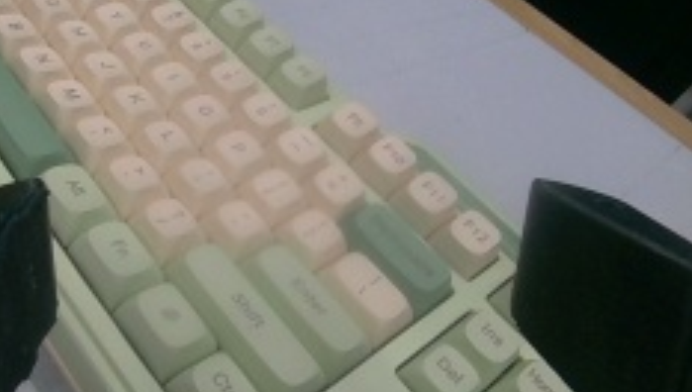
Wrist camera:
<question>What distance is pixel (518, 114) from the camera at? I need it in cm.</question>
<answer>Around 37.0 centimetres.</answer>
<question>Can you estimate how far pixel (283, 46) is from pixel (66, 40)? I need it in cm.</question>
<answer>Around 8.1 centimetres.</answer>
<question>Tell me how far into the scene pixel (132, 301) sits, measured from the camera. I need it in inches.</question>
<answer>Around 6.1 inches.</answer>
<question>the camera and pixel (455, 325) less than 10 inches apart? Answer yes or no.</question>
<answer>Yes.</answer>
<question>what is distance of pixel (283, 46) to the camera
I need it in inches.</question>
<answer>Around 9.7 inches.</answer>
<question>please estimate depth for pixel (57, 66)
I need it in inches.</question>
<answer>Around 7.9 inches.</answer>
